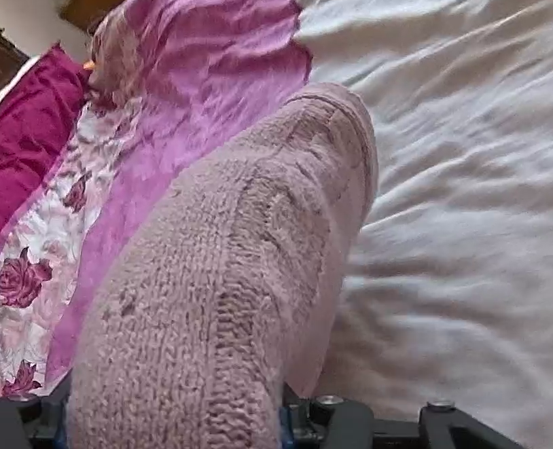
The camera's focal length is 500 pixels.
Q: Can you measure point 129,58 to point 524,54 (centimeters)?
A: 97.1 centimeters
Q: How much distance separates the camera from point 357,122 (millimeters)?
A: 203 millimeters
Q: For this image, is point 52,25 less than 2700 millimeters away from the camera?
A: yes
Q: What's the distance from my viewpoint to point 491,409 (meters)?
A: 0.189 meters
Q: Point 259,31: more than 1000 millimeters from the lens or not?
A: no
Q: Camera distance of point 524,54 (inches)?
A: 11.4 inches
